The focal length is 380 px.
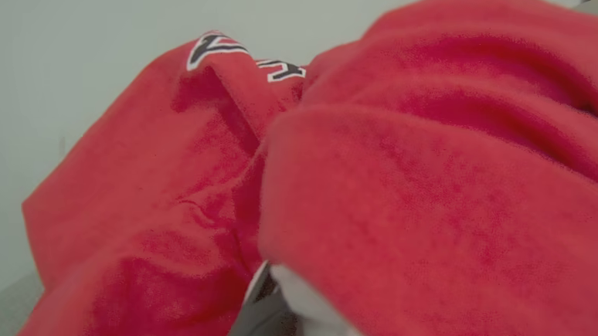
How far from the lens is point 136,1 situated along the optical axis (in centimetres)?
31.1

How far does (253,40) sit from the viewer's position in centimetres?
38.4

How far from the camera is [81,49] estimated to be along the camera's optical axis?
300mm

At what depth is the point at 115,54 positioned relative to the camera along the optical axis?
31.5cm

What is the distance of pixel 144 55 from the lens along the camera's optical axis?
32.8 cm

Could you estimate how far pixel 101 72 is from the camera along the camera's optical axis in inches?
12.36

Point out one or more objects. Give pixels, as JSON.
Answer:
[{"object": "clothing", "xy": [453, 223]}]

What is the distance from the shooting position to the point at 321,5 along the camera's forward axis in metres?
0.41

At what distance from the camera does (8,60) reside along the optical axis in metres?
0.28

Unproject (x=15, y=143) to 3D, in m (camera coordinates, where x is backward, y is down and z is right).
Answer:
(-0.295, -0.018, -0.211)

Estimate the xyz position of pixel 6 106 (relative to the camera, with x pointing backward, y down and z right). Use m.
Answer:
(-0.284, -0.043, -0.207)
